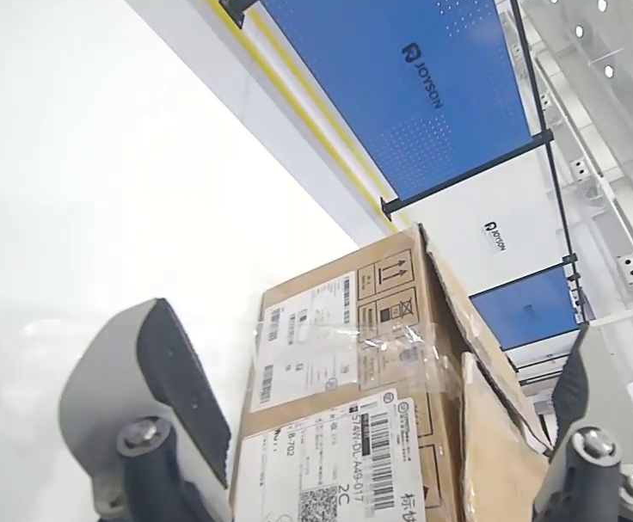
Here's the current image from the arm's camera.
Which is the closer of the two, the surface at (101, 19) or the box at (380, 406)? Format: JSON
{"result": "box at (380, 406)"}
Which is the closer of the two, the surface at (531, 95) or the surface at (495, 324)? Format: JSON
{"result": "surface at (531, 95)"}
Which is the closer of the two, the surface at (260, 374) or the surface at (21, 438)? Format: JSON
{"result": "surface at (21, 438)"}
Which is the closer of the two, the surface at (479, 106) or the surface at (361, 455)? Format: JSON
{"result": "surface at (361, 455)"}
